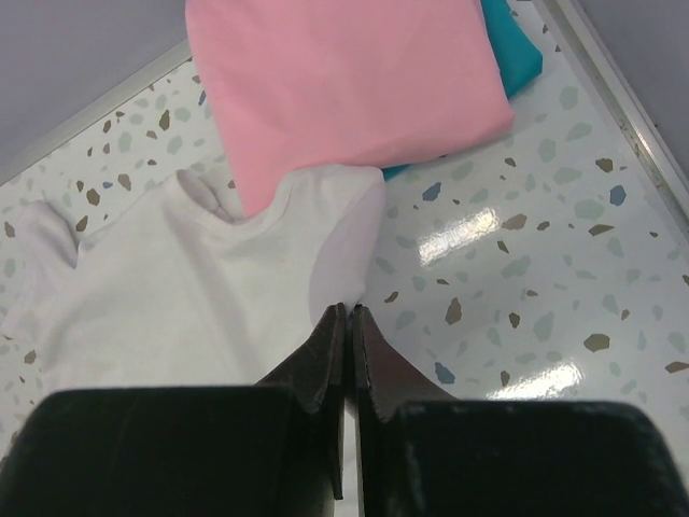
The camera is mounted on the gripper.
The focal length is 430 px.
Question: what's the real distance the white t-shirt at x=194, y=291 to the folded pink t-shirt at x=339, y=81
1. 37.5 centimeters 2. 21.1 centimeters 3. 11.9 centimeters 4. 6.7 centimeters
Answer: 2.

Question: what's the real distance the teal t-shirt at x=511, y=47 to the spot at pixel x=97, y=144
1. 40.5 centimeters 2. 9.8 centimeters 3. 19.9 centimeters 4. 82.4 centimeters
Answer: 1.

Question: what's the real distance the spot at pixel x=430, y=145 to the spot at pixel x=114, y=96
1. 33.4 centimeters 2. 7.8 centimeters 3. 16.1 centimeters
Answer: 1.

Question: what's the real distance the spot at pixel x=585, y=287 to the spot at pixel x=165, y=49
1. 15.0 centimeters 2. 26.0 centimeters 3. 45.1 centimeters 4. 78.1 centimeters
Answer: 3.

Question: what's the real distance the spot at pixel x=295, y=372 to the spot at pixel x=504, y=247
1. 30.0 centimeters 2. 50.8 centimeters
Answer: 1.

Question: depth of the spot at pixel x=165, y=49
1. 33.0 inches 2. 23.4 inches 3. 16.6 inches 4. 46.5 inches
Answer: 3.

